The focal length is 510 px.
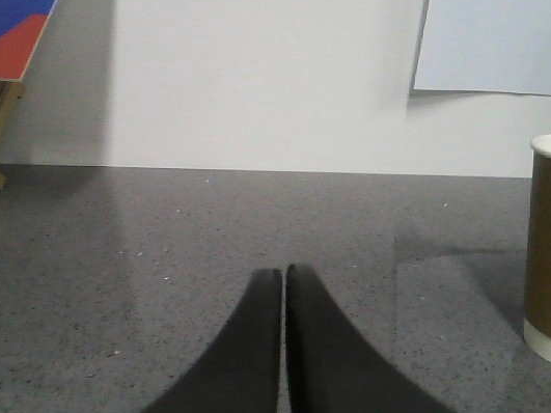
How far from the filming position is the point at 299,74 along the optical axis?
658 mm

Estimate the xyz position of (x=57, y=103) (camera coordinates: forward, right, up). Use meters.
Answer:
(0.672, -0.284, 0.135)

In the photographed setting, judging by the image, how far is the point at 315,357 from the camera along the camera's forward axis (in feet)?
0.266

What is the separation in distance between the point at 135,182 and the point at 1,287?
0.261 meters

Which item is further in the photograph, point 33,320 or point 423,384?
point 33,320

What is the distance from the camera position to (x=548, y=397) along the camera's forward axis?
29.5 centimetres

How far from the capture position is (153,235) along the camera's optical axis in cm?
48.5

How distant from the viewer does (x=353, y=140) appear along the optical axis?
68.9 centimetres

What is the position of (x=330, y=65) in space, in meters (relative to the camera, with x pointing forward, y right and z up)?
(0.653, 0.071, 0.181)

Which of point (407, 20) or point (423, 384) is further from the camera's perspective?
point (407, 20)

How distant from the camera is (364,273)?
16.92 inches

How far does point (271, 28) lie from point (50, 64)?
28.5 centimetres

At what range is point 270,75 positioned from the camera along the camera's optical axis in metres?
0.659

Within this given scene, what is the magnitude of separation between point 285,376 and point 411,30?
0.497 metres

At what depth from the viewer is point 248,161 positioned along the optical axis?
700 millimetres

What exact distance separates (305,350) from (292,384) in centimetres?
2.8

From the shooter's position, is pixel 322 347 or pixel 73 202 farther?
pixel 73 202

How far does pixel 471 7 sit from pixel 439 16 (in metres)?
0.042

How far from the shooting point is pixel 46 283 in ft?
1.295

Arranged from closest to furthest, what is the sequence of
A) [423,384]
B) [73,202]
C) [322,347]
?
1. [322,347]
2. [423,384]
3. [73,202]

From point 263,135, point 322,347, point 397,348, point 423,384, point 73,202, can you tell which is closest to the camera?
point 322,347

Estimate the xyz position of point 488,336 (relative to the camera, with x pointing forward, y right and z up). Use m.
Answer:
(0.351, 0.142, -0.086)
